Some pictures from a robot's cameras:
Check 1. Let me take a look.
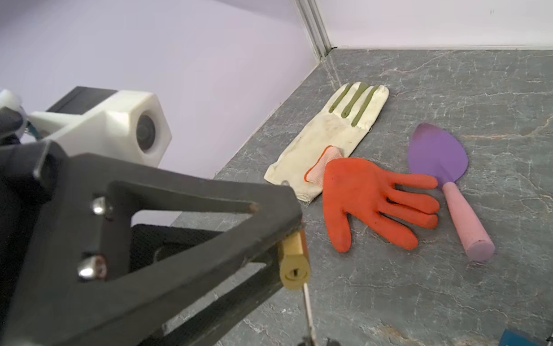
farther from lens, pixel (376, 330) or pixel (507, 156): pixel (507, 156)
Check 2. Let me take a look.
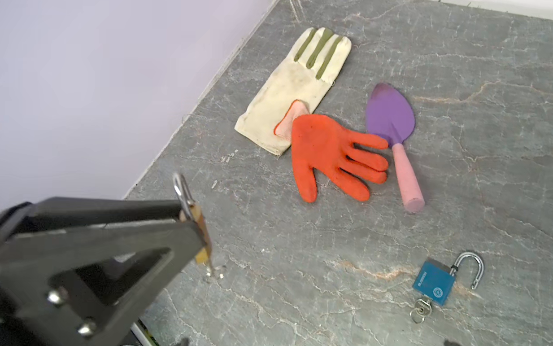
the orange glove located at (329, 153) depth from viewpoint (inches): 18.0
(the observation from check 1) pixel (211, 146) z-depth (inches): 26.4
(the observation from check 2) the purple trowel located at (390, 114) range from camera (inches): 17.9
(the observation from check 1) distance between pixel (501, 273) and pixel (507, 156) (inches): 5.9
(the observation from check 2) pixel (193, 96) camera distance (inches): 27.9
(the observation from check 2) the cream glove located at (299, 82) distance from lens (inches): 22.2
